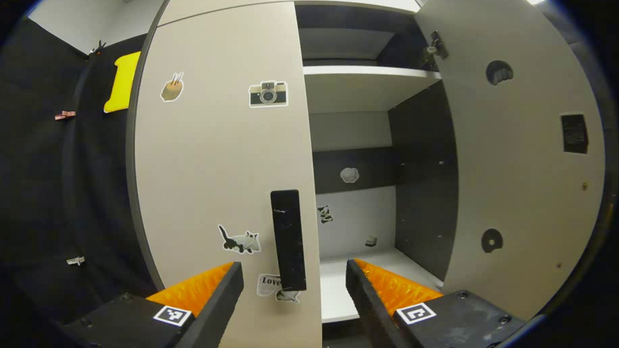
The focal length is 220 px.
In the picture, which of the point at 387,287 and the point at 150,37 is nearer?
the point at 387,287

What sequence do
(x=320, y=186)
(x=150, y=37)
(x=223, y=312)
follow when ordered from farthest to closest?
(x=320, y=186) → (x=150, y=37) → (x=223, y=312)

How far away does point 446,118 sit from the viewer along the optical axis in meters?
0.32

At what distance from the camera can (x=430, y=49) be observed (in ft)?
0.92

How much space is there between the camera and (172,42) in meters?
0.24

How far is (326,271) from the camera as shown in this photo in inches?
19.96

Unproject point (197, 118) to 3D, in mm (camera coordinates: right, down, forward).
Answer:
(-145, -80, 246)

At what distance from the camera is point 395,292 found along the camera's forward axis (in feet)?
0.32

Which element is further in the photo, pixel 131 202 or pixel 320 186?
pixel 320 186

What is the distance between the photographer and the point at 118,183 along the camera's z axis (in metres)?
0.58

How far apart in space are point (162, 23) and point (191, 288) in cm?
45.9

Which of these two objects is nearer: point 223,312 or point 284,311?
point 223,312

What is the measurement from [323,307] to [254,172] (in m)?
0.33

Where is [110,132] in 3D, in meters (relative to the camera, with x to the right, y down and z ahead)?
(-0.766, -0.170, 0.559)

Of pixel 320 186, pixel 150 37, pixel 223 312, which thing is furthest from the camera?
pixel 320 186

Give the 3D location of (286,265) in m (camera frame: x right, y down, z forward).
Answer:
(-0.024, 0.119, 0.226)

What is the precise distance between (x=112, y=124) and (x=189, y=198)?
0.73 metres

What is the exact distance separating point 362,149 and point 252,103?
39.5 centimetres

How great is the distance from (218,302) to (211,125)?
0.23 m

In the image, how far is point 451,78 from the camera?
266 mm

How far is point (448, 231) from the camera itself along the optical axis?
0.34 metres

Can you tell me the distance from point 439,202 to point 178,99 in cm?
49.3

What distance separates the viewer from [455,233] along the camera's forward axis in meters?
0.31
